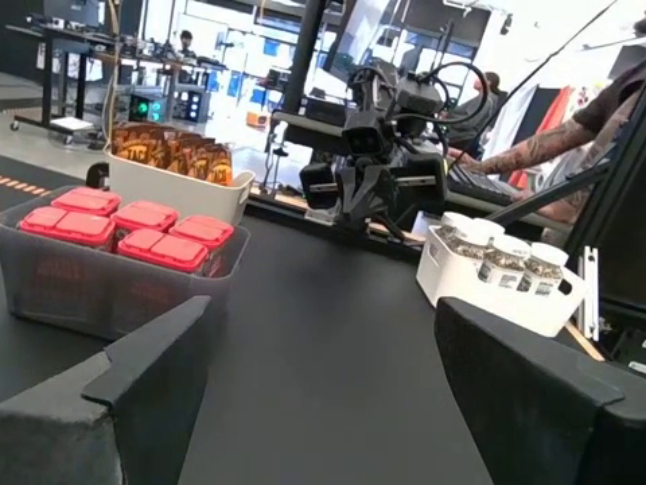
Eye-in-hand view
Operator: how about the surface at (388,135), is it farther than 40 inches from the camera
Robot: no
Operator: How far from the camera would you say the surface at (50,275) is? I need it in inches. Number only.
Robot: 12.8
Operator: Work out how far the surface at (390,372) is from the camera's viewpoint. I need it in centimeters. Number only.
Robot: 42.3
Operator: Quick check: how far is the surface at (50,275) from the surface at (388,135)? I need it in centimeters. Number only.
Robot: 41.2
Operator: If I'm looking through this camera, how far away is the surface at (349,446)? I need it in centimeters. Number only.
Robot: 32.1
